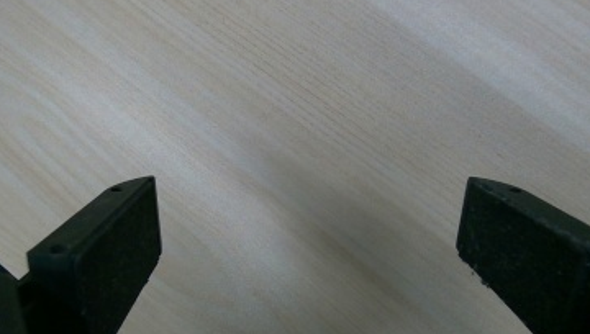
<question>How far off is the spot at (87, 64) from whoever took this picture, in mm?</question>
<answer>The spot at (87, 64) sits about 151 mm away.</answer>
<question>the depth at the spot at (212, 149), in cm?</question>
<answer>Around 14.8 cm.</answer>
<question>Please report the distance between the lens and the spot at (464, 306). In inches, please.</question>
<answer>It's roughly 5.6 in from the lens.</answer>
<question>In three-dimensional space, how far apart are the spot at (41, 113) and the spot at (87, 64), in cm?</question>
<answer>approx 3.2 cm</answer>
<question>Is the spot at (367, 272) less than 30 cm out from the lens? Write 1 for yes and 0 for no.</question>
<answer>1</answer>
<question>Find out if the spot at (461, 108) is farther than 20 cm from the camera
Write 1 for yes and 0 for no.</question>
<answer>0</answer>
